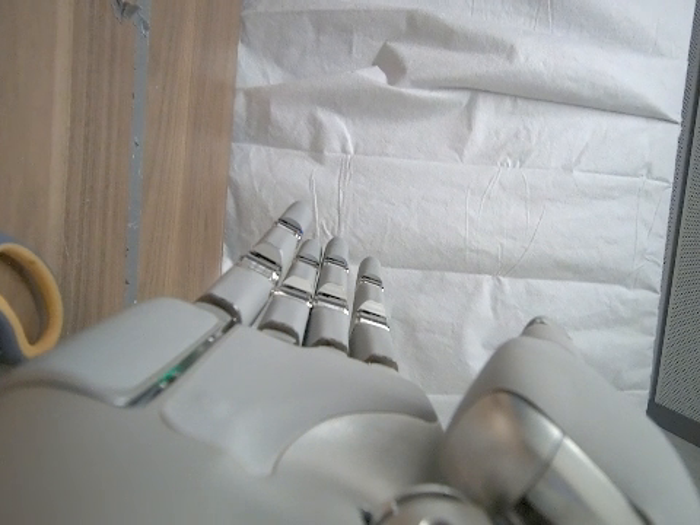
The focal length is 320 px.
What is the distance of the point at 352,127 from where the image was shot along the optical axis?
1.859 ft

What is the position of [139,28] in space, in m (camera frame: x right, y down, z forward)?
(-0.165, -0.172, 0.287)

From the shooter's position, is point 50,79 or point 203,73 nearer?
point 50,79

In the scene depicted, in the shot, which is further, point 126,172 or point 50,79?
point 126,172

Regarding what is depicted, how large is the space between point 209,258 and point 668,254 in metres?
1.626

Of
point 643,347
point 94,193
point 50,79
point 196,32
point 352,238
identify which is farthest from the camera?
point 643,347

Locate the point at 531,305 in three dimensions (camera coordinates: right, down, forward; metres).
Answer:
(0.358, 0.078, 0.595)

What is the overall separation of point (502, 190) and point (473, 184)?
59mm

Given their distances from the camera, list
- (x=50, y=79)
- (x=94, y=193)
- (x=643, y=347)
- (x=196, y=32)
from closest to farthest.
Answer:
(x=50, y=79), (x=94, y=193), (x=196, y=32), (x=643, y=347)

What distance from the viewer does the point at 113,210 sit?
0.883 feet

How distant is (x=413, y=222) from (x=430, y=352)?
0.222 meters

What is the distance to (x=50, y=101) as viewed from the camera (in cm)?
20.7

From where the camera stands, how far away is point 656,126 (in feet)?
1.941

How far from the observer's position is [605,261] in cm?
59.9

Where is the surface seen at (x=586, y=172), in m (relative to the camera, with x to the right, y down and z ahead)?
(0.465, -0.163, 0.588)

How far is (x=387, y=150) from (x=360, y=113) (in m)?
0.072

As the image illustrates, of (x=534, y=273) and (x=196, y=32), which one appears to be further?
(x=534, y=273)

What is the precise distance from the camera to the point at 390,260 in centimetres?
56.3

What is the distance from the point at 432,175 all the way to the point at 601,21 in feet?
1.392

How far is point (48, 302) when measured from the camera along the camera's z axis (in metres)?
0.206

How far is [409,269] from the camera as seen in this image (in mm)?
569

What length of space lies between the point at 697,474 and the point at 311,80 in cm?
149.6

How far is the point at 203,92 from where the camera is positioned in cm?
42.6
